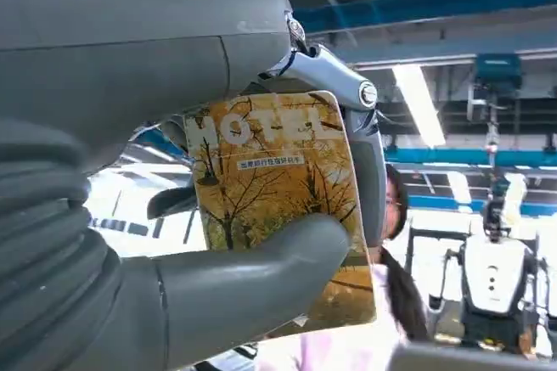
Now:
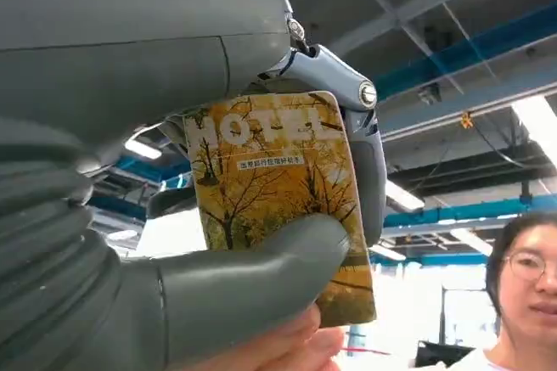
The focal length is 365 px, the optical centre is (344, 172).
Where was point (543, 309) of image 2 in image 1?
hidden
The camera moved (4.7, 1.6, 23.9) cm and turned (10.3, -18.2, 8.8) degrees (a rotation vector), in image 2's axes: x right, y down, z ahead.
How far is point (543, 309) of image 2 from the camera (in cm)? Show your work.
Match in image 1: hidden, so can't triangulate
Depth ≈ 57.0 cm
